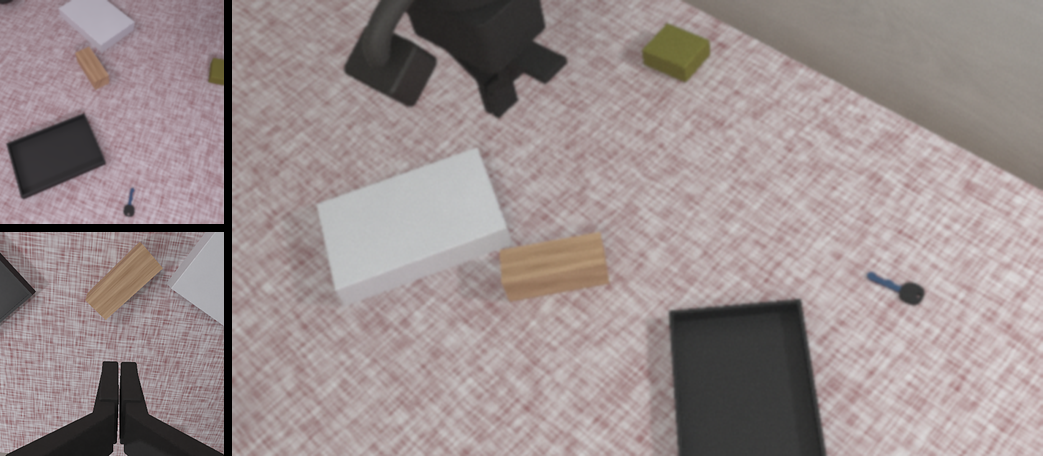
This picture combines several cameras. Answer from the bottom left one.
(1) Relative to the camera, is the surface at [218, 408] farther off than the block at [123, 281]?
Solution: Yes
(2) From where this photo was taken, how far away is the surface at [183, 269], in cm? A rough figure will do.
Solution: 29cm
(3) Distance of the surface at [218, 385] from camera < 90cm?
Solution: Yes
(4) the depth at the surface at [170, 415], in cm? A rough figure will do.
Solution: 41cm
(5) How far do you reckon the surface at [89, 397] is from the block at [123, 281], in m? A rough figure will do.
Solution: 0.19m
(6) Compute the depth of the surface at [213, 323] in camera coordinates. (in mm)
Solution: 339mm
